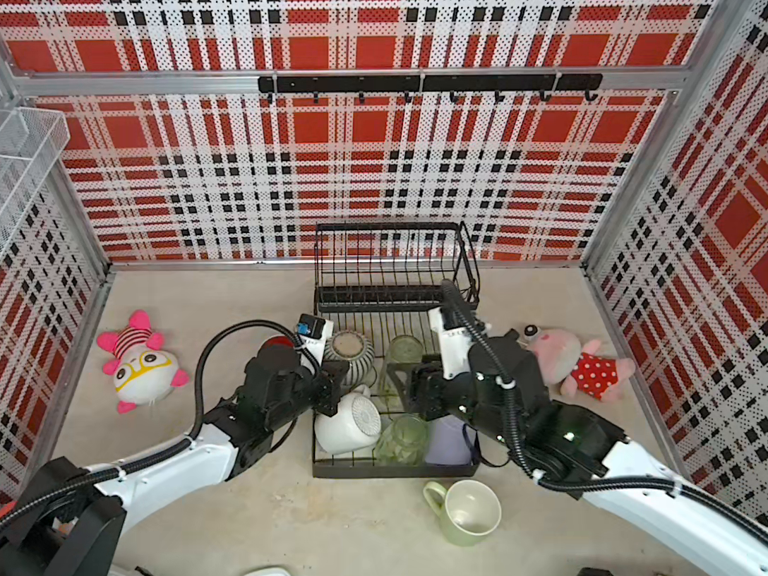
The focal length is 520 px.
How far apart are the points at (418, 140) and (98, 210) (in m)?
0.713
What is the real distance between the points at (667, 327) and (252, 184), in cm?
89.0
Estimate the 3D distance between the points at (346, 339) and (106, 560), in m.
0.592
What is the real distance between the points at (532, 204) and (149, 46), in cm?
84.4
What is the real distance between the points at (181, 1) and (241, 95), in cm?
17.8
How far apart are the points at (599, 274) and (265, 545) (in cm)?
98.6
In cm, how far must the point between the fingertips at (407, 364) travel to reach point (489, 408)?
19.7
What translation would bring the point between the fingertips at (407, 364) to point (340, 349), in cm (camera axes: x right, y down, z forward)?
-9.0, -0.8, 20.9
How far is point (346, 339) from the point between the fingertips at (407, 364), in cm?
24.1
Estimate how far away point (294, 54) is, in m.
0.891
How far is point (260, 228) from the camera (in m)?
1.228
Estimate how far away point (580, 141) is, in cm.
103.1
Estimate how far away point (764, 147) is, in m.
0.785
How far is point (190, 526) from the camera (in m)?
0.862
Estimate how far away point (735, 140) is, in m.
0.843
